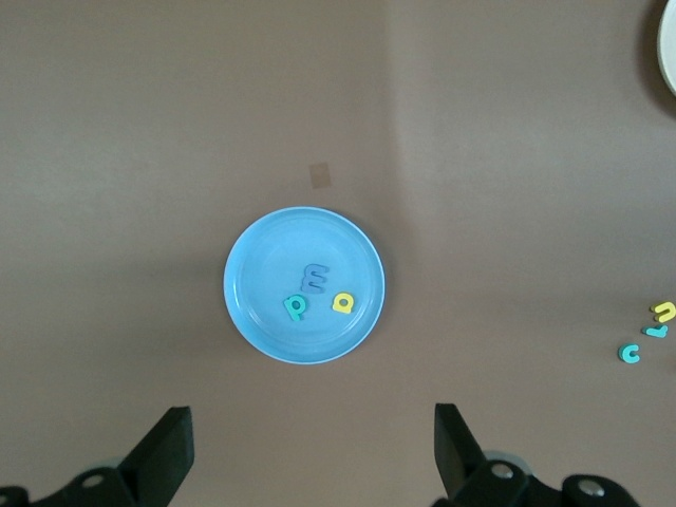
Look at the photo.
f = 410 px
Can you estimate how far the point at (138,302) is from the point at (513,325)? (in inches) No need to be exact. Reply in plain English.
Between the point at (513,325) and the point at (138,302), the distance is 19 inches.
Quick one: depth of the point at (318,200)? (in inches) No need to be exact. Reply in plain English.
From the lens, the point at (318,200) is about 20 inches away.
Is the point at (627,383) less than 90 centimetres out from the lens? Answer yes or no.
yes
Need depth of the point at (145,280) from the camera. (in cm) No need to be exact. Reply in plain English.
Looking through the camera, the point at (145,280) is about 53 centimetres away.
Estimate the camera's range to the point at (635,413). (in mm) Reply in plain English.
The camera is separated from the point at (635,413) by 548 millimetres.
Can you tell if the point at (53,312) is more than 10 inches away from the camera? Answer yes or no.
yes
